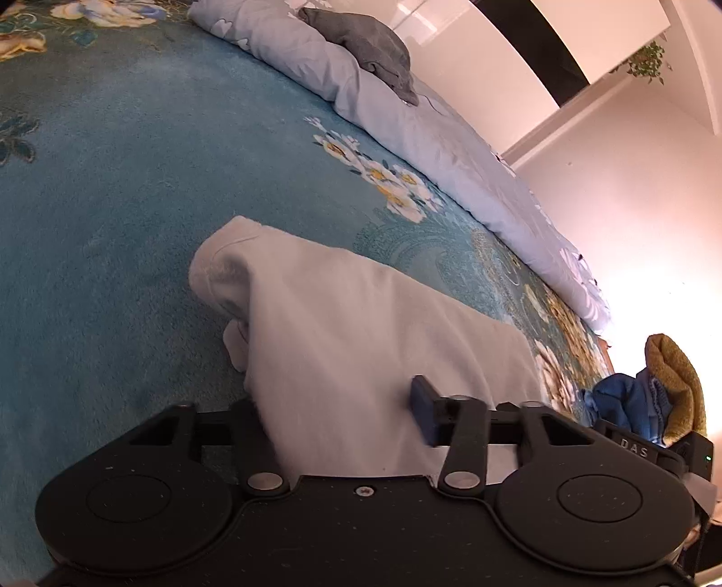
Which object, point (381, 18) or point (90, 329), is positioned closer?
point (90, 329)

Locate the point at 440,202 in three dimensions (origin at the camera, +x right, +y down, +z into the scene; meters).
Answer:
(0.111, -0.148, 0.485)

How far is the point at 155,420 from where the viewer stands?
0.078 m

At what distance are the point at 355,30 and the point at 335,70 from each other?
119 millimetres

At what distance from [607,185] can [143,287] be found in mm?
3230

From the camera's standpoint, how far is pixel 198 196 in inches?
7.14

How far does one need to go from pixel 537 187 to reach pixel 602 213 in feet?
2.757

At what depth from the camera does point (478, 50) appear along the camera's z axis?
1.356 m

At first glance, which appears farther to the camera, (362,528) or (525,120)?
(525,120)

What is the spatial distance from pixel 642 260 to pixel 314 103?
2554mm

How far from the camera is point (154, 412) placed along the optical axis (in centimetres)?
10.8

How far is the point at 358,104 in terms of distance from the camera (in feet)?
1.338

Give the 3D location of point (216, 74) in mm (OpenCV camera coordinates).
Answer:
(-161, -242, 274)

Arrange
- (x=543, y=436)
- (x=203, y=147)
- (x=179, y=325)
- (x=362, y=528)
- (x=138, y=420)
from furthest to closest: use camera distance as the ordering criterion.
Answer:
(x=203, y=147) > (x=179, y=325) > (x=138, y=420) > (x=543, y=436) > (x=362, y=528)

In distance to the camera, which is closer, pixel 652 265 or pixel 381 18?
pixel 381 18

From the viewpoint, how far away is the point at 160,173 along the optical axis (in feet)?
0.549

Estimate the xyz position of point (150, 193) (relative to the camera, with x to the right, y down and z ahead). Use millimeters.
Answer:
(-123, -61, 156)

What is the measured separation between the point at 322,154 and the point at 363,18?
379mm

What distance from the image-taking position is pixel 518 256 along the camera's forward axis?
0.648 m

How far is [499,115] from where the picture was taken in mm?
1661

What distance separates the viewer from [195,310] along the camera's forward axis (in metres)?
0.145

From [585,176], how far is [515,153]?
0.971m

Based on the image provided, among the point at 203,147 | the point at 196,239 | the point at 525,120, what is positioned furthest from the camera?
the point at 525,120
